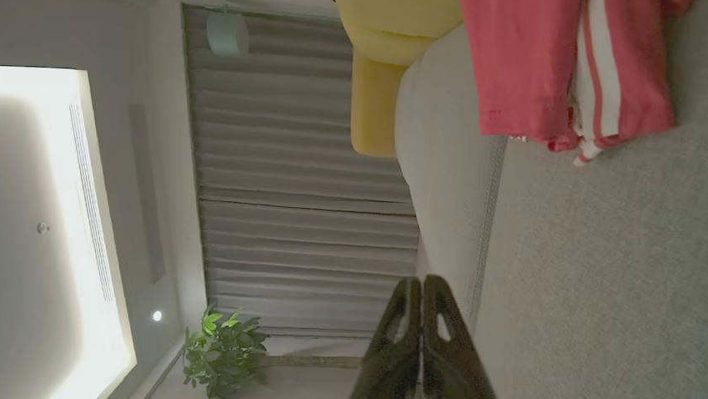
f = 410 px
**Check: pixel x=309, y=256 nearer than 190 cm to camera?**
No.

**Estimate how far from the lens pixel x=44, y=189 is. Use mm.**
2609

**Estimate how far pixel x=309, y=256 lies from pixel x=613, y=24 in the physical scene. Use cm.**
394.4

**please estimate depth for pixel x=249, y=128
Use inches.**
148.5

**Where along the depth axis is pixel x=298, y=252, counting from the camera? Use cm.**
401.5

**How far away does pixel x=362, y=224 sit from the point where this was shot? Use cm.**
390.8

